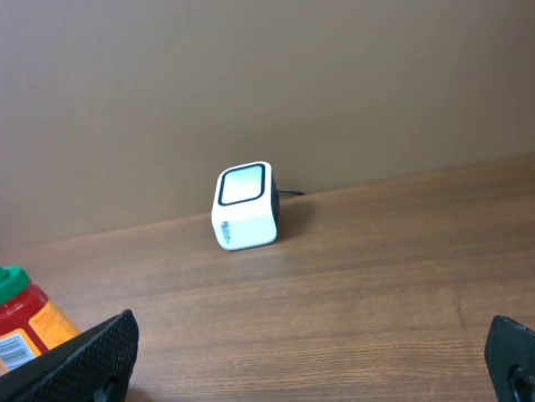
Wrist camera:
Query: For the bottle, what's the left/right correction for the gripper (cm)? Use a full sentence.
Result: The lateral move that lines the hand up with the bottle is 21.1 cm left.
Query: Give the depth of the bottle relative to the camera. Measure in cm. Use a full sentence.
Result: Relative to the camera, the bottle sits at a depth of 25.9 cm.
